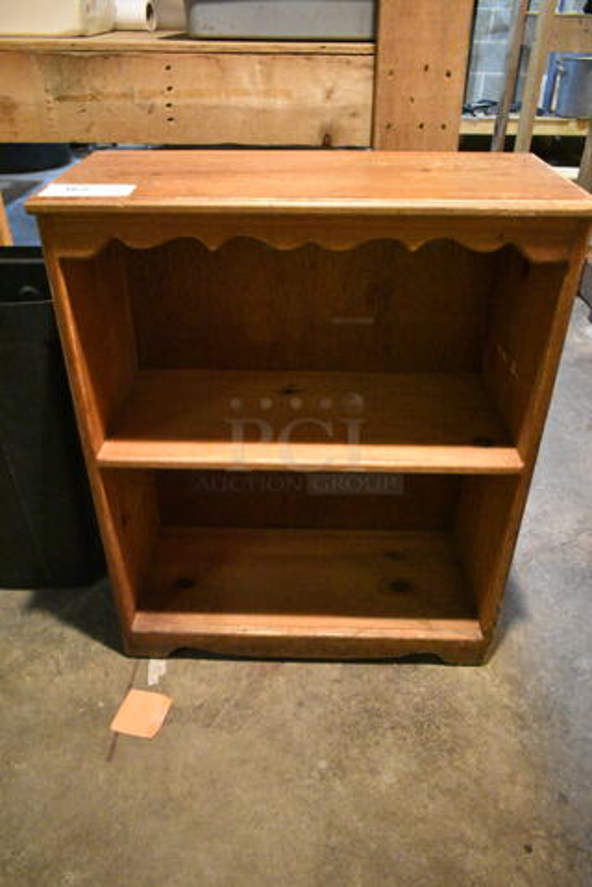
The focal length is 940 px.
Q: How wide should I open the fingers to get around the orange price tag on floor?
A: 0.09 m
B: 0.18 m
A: A
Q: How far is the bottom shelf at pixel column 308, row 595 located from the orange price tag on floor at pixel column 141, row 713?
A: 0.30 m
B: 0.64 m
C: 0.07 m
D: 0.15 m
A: A
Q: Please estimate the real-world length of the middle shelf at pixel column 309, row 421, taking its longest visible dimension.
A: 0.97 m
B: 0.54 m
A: B
